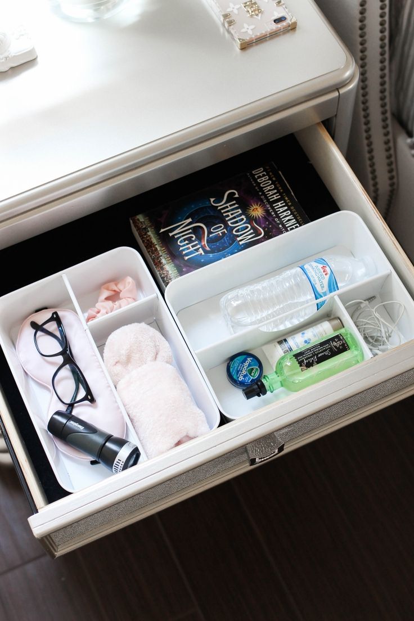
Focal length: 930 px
Operator: Is the clear plastic water bottle at (293, 292)'s width bigger than 46 millimetres?
Robot: Yes.
Operator: I'm curious how long the green gel soap bottle at (311, 364) is.
Robot: 151 millimetres.
Operator: will need to grip the black flashlight, how wide is it
Robot: 33 millimetres.
